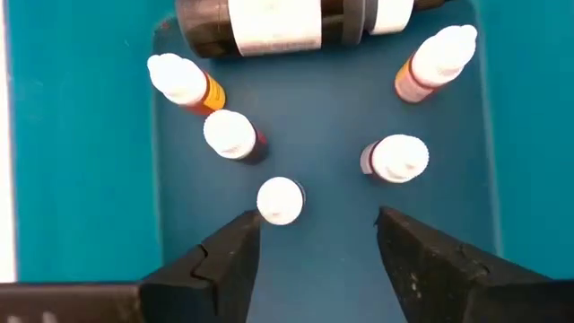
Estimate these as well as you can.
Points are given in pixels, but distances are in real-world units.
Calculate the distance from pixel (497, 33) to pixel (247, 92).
12.7 cm

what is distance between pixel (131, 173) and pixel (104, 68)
5.0 cm

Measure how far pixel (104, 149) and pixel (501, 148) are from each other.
18.5 cm

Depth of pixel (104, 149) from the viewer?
12.9 cm

